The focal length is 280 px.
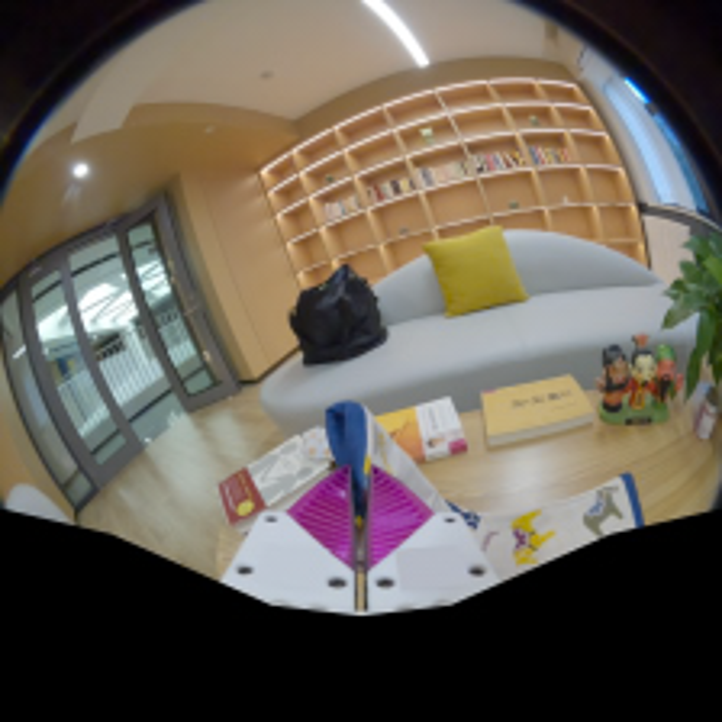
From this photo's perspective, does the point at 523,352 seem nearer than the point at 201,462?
Yes

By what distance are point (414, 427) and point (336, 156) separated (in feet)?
9.112

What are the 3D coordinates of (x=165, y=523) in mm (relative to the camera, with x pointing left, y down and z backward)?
(1060, 888, -1030)

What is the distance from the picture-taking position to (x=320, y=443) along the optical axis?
1.641 ft

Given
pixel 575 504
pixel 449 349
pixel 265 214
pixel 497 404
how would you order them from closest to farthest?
pixel 575 504 < pixel 497 404 < pixel 449 349 < pixel 265 214

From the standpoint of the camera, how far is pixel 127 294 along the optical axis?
2213mm

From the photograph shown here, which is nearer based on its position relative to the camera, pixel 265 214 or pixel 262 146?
pixel 262 146

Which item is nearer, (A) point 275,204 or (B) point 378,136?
(B) point 378,136

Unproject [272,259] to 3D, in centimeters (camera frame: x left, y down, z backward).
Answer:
(92.5, -104.5, -270.3)

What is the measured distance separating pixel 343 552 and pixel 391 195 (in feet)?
9.655

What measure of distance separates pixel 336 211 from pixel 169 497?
2.965m

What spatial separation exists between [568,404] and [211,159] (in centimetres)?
301.0

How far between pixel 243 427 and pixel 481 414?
1.748m

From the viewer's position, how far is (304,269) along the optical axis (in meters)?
3.015

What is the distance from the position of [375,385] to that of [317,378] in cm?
27.3

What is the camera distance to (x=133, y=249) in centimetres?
190.8

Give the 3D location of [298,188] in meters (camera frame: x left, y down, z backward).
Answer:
(0.710, -1.926, -2.688)

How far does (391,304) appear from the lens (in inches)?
54.79

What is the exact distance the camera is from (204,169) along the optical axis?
191.9cm

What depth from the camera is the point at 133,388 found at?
233.1 cm

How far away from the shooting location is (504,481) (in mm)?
347

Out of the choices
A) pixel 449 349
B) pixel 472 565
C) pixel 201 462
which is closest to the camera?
pixel 472 565

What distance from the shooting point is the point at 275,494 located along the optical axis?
42.8cm
